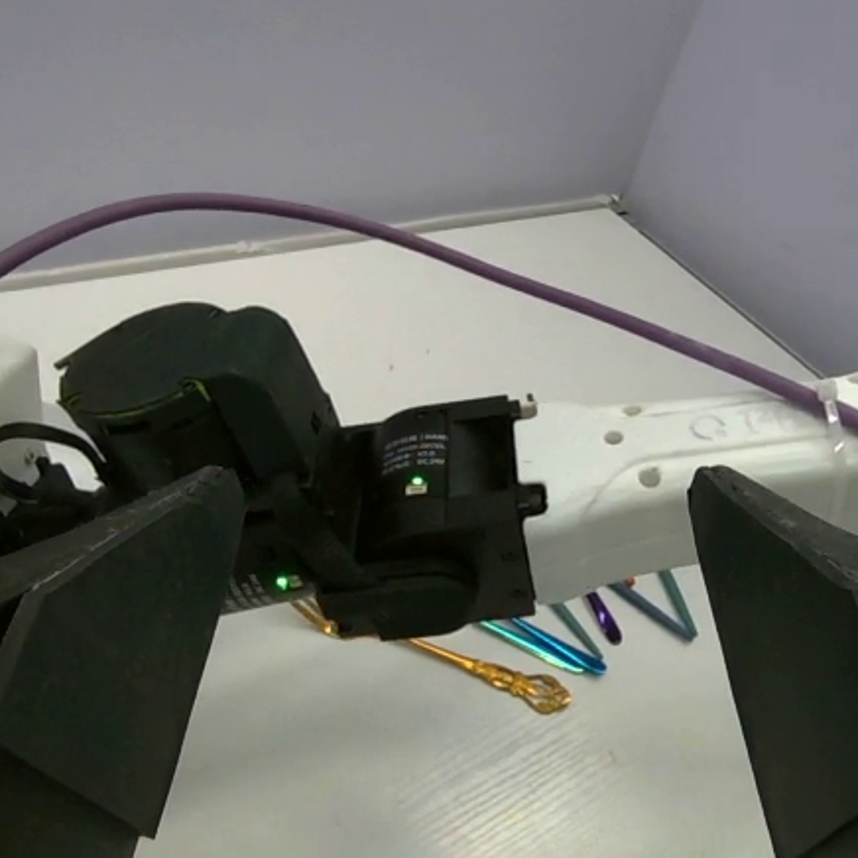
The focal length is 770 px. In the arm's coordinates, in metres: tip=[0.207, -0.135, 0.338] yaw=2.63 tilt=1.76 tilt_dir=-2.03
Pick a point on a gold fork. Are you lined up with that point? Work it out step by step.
Gold fork: pixel (542, 691)
Going straight down, the gripper lands: below the picture
Error right in the picture ≈ 0.118 m
Error up in the picture ≈ 0.149 m
Picture right, in the arm's axes = (cos(yaw), sin(yaw)) = (cos(2.63), sin(2.63)) = (-0.872, 0.490)
Picture up, in the arm's axes = (-sin(yaw), cos(yaw)) = (-0.490, -0.872)
Move = error right * picture right + error up * picture up = 0.118 * (-0.872, 0.490) + 0.149 * (-0.490, -0.872) = (-0.176, -0.072) m
Target = tip + move = (0.207, -0.135) + (-0.176, -0.072) = (0.031, -0.207) m
Distance to move = sqrt((-0.176)^2 + (-0.072)^2) = 0.190 m
Lined up (within 0.02 m)? 0.190 >= 0.02, so no
